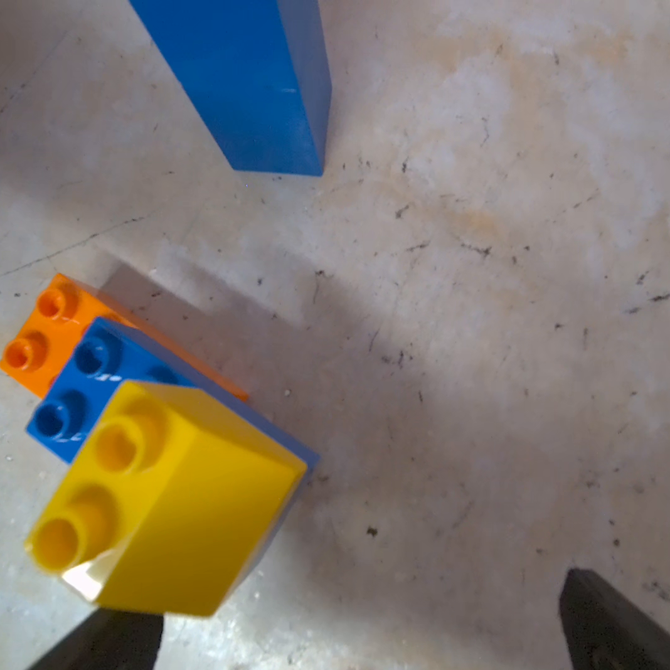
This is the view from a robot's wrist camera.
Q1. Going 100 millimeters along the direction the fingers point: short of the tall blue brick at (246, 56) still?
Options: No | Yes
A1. No

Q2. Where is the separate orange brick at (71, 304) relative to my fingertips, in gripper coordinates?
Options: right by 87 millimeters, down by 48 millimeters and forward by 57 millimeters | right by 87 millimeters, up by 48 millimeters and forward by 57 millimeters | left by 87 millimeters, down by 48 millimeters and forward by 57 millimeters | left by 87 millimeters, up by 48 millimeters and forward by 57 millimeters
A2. left by 87 millimeters, up by 48 millimeters and forward by 57 millimeters

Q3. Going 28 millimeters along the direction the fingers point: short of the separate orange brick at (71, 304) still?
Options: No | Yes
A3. Yes

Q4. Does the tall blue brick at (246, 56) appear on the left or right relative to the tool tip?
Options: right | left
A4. left

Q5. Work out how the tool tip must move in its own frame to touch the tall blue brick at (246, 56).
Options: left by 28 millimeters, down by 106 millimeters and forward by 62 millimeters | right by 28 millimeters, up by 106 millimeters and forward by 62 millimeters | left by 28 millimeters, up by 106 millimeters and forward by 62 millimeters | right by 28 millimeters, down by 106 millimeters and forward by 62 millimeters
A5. left by 28 millimeters, up by 106 millimeters and forward by 62 millimeters

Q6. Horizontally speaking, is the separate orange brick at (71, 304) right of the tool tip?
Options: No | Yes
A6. No

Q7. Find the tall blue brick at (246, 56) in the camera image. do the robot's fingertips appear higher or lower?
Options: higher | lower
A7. lower

